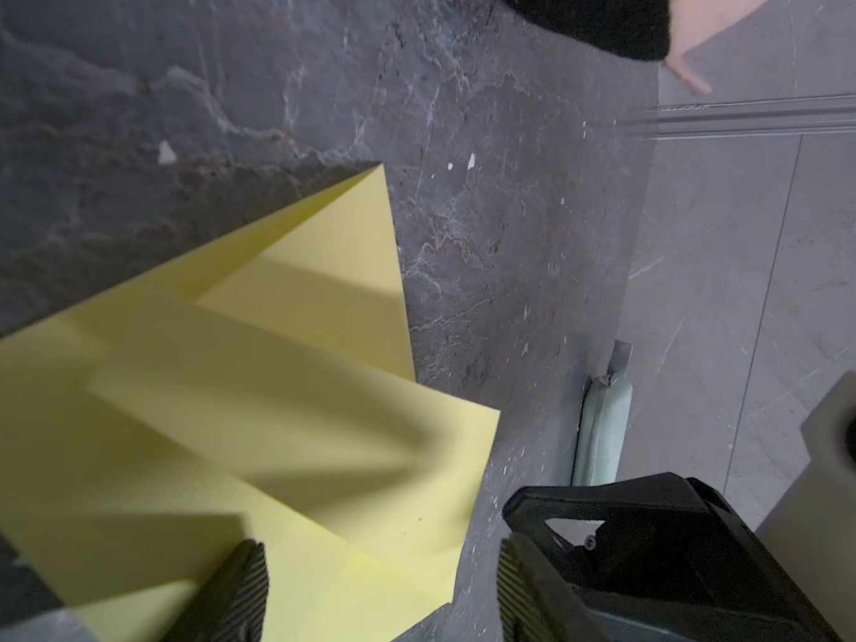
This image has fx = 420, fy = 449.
the plush doll horizontal side vs hand = right
the paper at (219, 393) sideways distance from gripper (m) = 0.03 left
the plush doll along-axis offset from the gripper tips (m) = 0.07
in-hand camera vertical offset from the gripper axis to the paper (m) = 0.04 up
the plush doll height off gripper centerline, wrist view (m) = 0.11 up
